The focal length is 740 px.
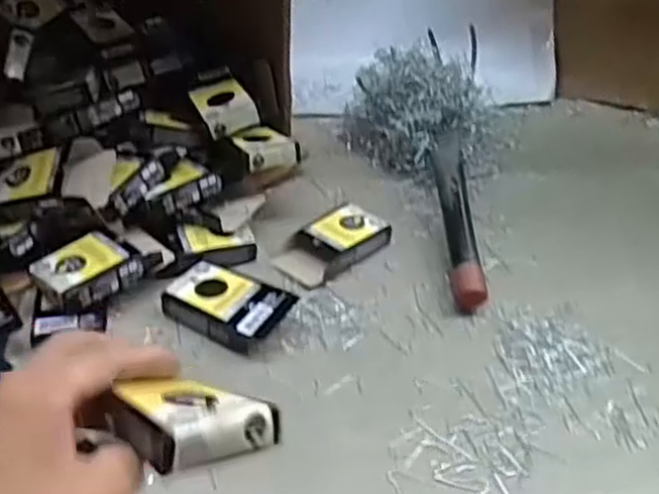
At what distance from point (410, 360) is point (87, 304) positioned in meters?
0.249

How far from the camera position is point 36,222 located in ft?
1.998

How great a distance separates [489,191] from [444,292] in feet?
0.563

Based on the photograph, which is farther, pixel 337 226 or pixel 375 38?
pixel 375 38

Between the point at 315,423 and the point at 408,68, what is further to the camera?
the point at 408,68

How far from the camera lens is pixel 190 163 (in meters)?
0.662

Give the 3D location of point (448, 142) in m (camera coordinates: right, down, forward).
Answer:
(0.118, -0.103, 0.733)

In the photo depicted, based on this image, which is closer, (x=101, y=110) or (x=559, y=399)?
(x=559, y=399)

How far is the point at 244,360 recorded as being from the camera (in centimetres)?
55.7

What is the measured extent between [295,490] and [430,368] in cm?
14.4

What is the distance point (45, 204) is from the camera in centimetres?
59.2

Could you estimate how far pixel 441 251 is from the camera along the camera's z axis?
665 mm

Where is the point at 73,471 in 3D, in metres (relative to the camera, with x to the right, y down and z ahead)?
(-0.091, 0.080, 0.264)

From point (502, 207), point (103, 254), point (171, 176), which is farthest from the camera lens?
point (502, 207)

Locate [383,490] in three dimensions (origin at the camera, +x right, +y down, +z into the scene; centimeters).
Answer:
(3.5, 15.5, 47.1)

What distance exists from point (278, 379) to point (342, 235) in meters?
0.155

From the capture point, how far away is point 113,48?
73.2 centimetres

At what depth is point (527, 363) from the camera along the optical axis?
22.02 inches

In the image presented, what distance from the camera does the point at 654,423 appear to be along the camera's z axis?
1.711 ft

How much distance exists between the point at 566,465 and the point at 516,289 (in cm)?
17.5

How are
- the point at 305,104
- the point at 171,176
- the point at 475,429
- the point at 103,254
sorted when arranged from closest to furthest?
the point at 475,429 → the point at 103,254 → the point at 171,176 → the point at 305,104

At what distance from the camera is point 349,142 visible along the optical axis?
816 millimetres

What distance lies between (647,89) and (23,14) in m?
0.753
